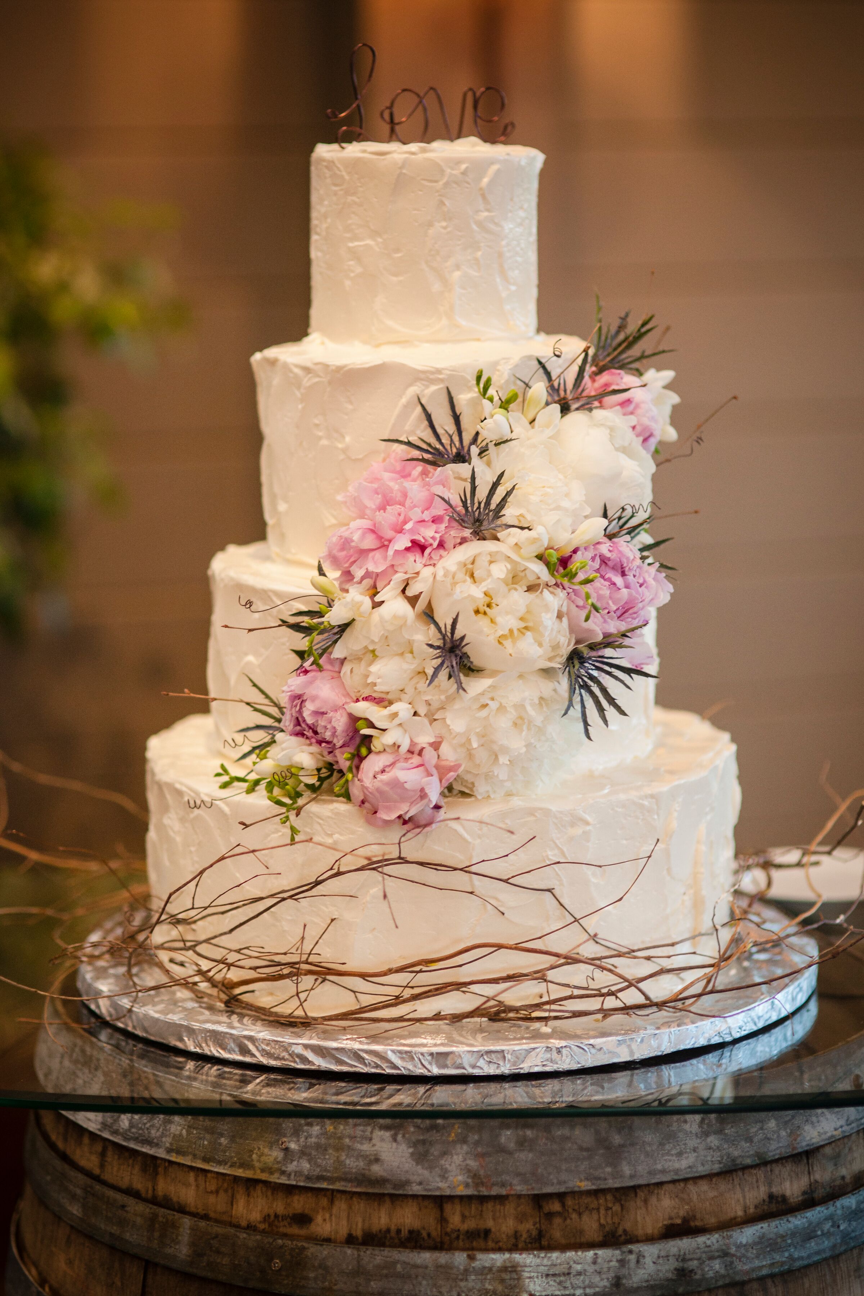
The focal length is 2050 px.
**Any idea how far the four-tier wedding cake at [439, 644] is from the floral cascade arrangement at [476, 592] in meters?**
0.04

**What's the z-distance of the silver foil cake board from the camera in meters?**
1.22

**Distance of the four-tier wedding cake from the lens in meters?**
1.22

